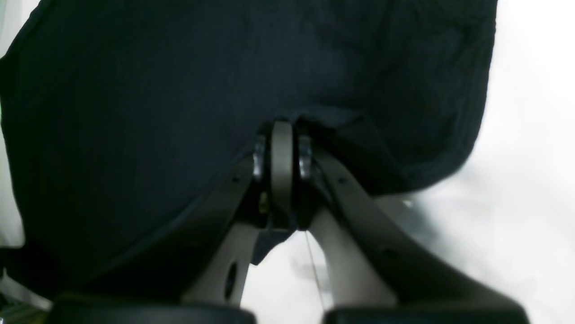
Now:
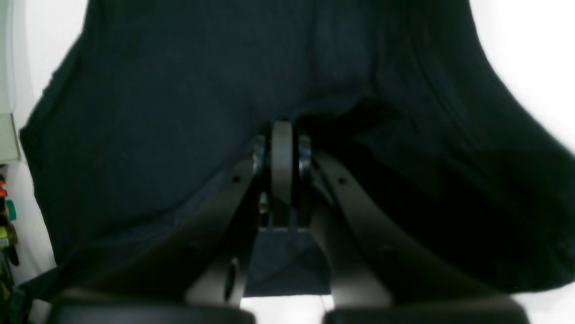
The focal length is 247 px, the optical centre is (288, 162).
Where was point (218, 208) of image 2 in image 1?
on the gripper
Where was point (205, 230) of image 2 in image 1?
on the gripper
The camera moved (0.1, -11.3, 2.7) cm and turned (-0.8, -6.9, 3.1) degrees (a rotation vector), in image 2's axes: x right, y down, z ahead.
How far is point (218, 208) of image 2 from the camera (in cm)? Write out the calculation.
In image 1: it moves with the camera, so can't triangulate
Estimated depth ~ 7.2 cm
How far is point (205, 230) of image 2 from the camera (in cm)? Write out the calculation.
In image 1: it moves with the camera, so can't triangulate
Estimated depth ~ 6.3 cm
